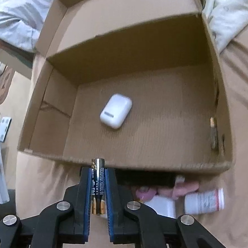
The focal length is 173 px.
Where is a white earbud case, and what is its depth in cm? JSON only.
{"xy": [116, 111], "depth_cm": 27.0}
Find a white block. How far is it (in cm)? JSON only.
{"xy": [161, 208], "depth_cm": 18.3}
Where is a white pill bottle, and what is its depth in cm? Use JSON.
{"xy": [205, 200], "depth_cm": 15.2}
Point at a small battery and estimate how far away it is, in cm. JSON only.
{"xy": [214, 133], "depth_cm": 18.7}
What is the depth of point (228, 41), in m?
0.196
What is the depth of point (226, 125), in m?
0.122
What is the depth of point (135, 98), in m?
0.282
